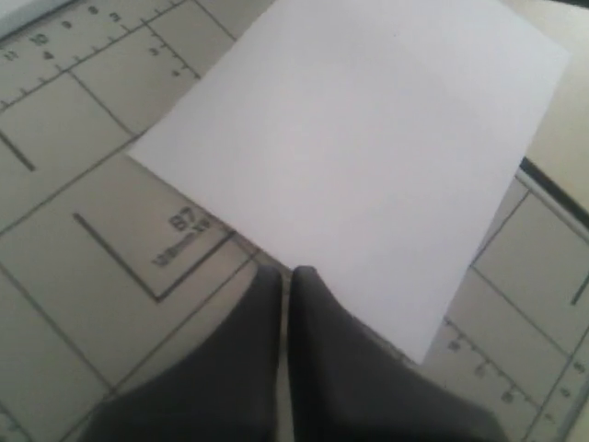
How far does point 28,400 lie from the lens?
0.360 ft

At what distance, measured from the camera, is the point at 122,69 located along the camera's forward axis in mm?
145

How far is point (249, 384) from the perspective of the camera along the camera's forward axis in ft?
0.210

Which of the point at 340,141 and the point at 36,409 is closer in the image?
the point at 36,409

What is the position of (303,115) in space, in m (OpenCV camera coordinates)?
(0.004, -0.028, 0.151)

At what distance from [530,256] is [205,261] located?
10.4 cm

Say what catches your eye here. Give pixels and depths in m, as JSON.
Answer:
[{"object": "white paper", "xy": [368, 138], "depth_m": 0.153}]

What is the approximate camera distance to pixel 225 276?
0.421ft

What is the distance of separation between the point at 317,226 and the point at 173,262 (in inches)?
1.71

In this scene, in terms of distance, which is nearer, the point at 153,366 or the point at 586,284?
the point at 153,366

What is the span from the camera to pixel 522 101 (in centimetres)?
17.1

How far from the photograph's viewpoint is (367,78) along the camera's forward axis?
161 millimetres

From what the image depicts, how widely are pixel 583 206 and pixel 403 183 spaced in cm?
6.6

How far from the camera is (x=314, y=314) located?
9.1 cm

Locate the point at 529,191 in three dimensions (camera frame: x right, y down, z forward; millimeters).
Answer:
(82, -3, 158)

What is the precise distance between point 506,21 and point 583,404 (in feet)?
0.462

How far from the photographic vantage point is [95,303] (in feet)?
0.393
